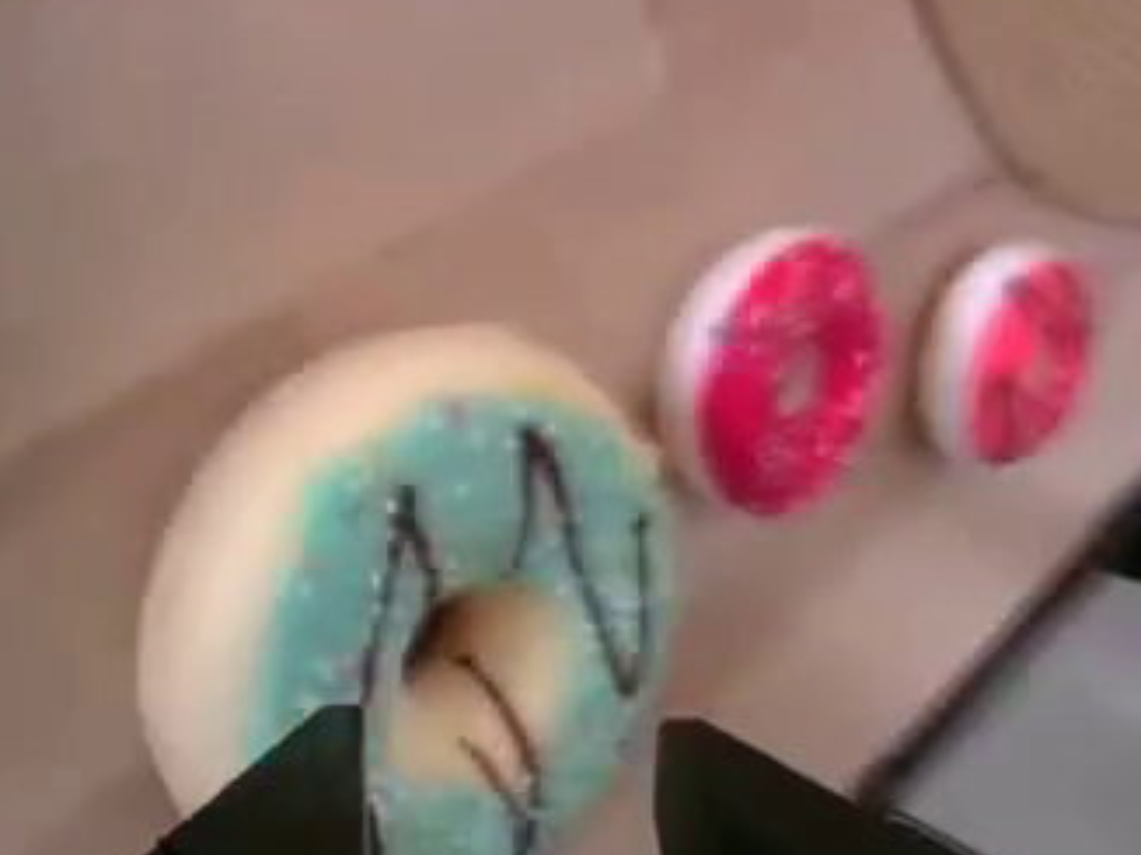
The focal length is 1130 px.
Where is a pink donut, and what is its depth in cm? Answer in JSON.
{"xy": [776, 361], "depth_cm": 18.4}
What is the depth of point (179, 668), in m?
0.134
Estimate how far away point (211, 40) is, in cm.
12.8
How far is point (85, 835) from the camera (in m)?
0.150
